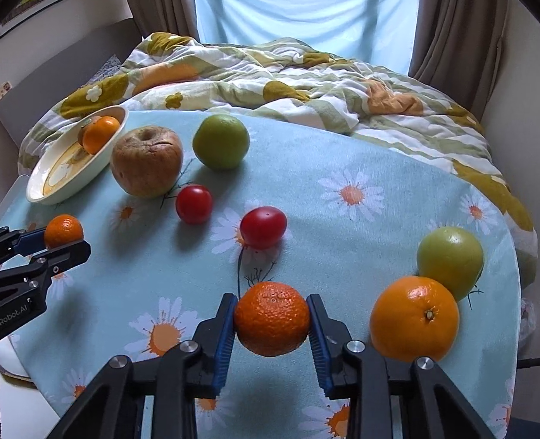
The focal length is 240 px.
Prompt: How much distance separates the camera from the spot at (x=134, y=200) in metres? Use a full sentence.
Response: Measured from the camera, the spot at (x=134, y=200) is 0.216 m away.

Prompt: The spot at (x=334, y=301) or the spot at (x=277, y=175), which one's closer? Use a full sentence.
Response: Between the spot at (x=277, y=175) and the spot at (x=334, y=301), the one closer to the camera is the spot at (x=334, y=301).

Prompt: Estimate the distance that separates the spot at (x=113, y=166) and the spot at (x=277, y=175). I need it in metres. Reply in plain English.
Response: Straight-line distance, the spot at (x=113, y=166) to the spot at (x=277, y=175): 0.153 m.

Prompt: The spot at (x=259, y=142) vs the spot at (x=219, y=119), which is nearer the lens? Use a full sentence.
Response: Between the spot at (x=259, y=142) and the spot at (x=219, y=119), the one closer to the camera is the spot at (x=219, y=119).

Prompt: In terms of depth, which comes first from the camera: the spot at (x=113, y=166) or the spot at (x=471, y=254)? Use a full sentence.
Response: Comparing the spot at (x=113, y=166) and the spot at (x=471, y=254), the smaller distance from the camera belongs to the spot at (x=471, y=254).

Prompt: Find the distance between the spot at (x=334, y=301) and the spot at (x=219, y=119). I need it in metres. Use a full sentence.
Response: Going straight from the spot at (x=334, y=301) to the spot at (x=219, y=119) covers 0.178 m.

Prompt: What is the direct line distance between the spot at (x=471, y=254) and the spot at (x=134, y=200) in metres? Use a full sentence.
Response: The straight-line distance between the spot at (x=471, y=254) and the spot at (x=134, y=200) is 0.292 m.

